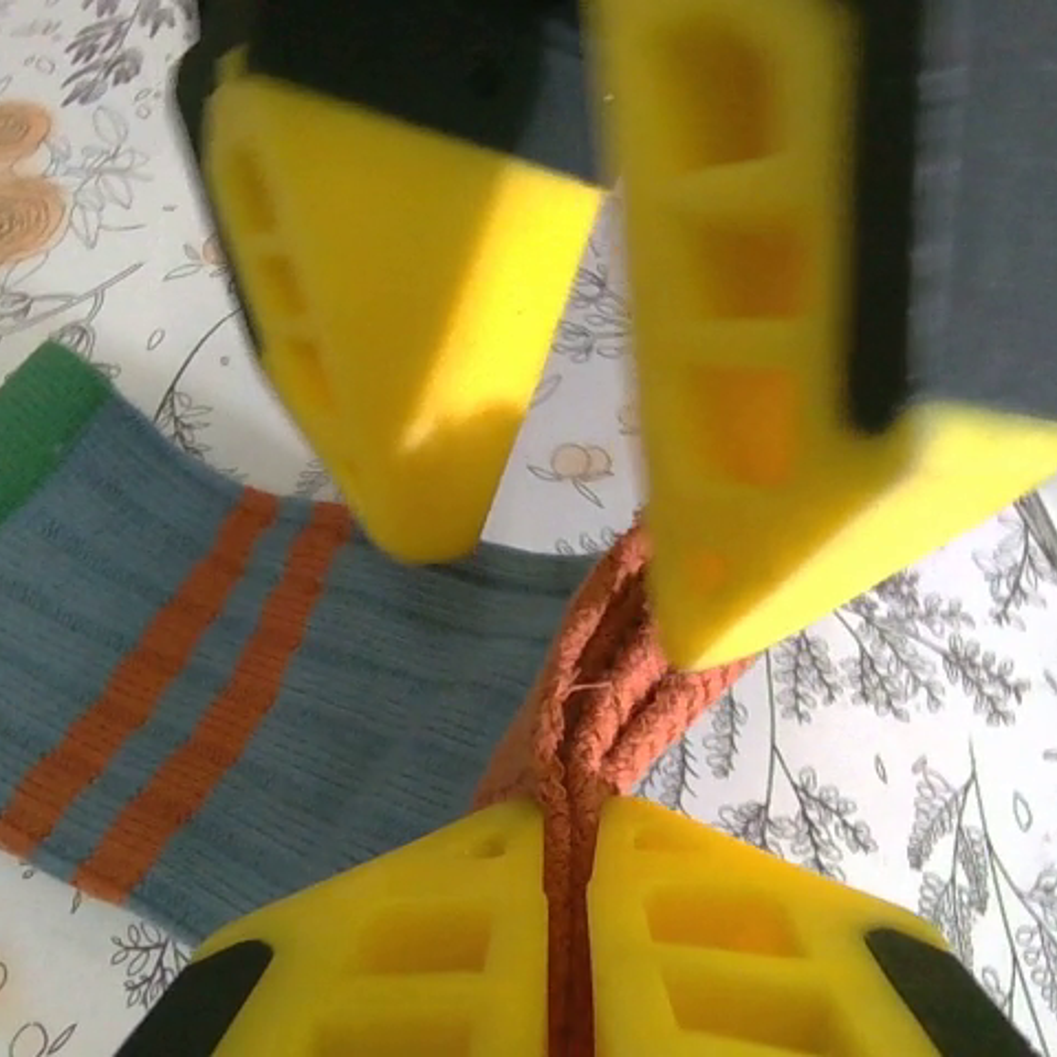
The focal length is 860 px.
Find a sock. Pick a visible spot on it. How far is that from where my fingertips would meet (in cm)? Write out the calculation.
Where the fingertips would meet: pixel (567, 843), depth ≈ 9.4 cm
Sock: pixel (135, 666), depth ≈ 16.1 cm
Forward = object depth - fingertip depth = 16.1 - 9.4 = 6.7 cm
Right of the fingertips ≈ -8.0 cm
Down from the fingertips ≈ -0.9 cm
Total distance = sqrt(forward^2 + right^2 + down^2) = sqrt(6.7^2 + (-8.0)^2 + (-0.9)^2) = 10.5 cm
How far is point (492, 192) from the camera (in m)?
0.118
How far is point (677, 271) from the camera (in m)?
0.064
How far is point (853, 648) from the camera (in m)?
0.179
